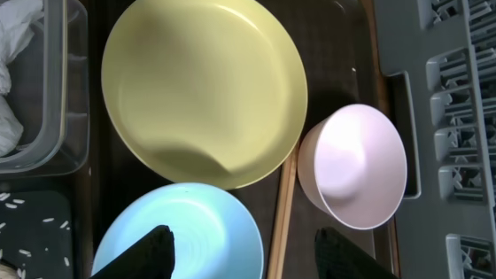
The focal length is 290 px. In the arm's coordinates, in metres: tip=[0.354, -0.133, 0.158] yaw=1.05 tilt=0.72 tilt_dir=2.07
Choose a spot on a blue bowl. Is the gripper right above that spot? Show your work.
Blue bowl: pixel (209, 220)
Where the gripper would land: (161, 203)
Error right in the picture ~ 0.043 m
Error up in the picture ~ -0.016 m
Picture right, in the arm's axes = (cos(yaw), sin(yaw)) = (cos(1.05), sin(1.05)) = (0.498, 0.867)
Picture up, in the arm's axes = (-sin(yaw), cos(yaw)) = (-0.867, 0.498)
Move = error right * picture right + error up * picture up = 0.043 * (0.498, 0.867) + (-0.016) * (-0.867, 0.498) = (0.035, 0.029) m
Goal = tip + move = (0.354, -0.133) + (0.035, 0.029) = (0.389, -0.104) m
Distance to move = sqrt(0.035**2 + 0.029**2) = 0.045 m
Lined up (within 0.02 m)? 0.045 >= 0.02, so no
